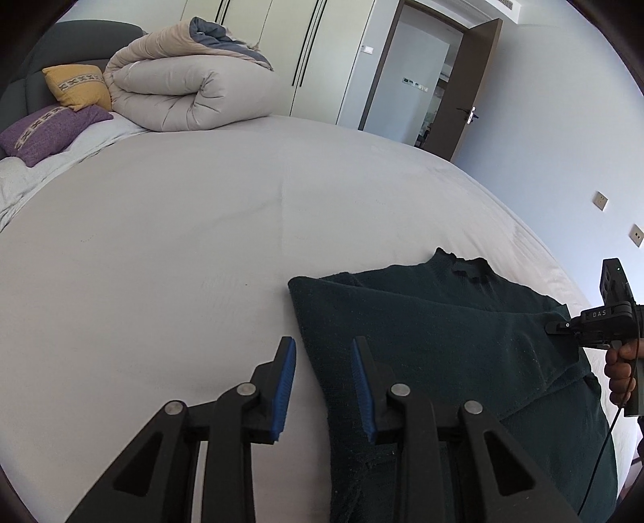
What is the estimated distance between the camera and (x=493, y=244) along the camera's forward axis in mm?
443

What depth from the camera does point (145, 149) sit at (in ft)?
1.442

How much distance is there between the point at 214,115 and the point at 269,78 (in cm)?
41.0

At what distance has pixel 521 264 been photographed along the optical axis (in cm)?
41.8

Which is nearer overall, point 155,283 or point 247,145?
point 155,283

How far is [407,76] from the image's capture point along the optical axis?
248.7cm

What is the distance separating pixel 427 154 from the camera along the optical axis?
1.141m

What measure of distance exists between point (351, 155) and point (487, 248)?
0.443m

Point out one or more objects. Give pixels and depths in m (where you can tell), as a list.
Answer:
- yellow pillow (79, 86)
- white bed (181, 250): 0.225 m
- rolled beige duvet (188, 88): 0.538 m
- dark green knit sweater (435, 322): 0.208 m
- open door (471, 88)
- purple pillow (48, 131)

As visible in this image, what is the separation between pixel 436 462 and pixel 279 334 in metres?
0.154

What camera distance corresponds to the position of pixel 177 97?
1.906 feet

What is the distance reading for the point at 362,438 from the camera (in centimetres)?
11.8

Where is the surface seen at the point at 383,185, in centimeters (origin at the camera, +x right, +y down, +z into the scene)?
(13.3, -20.2, 50.0)

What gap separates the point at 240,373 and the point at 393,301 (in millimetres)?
142

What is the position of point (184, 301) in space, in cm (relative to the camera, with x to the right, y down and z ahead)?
(-11.4, 1.9, 18.3)

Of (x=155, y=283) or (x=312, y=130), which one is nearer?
(x=155, y=283)

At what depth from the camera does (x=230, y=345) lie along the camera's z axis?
0.548 ft

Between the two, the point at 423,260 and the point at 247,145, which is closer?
the point at 423,260
